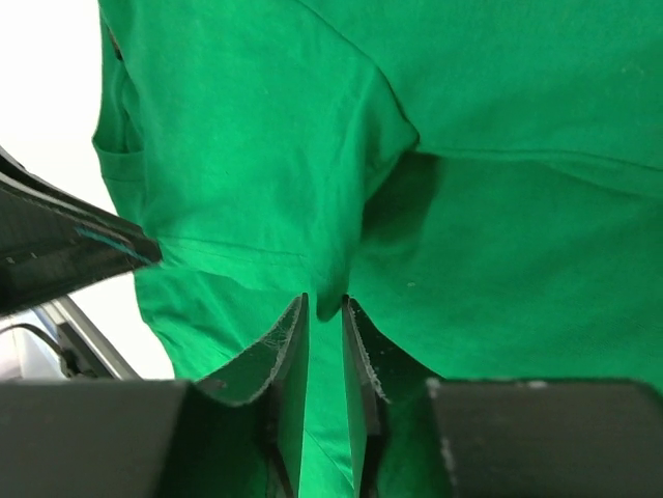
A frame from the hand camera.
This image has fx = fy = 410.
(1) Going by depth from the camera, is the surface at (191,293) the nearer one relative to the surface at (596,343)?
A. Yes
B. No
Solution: B
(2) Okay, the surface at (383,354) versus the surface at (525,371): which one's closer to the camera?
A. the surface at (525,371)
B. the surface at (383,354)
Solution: B
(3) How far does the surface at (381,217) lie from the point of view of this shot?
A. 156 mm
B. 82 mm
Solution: A
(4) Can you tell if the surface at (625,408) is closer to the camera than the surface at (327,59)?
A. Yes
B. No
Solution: A
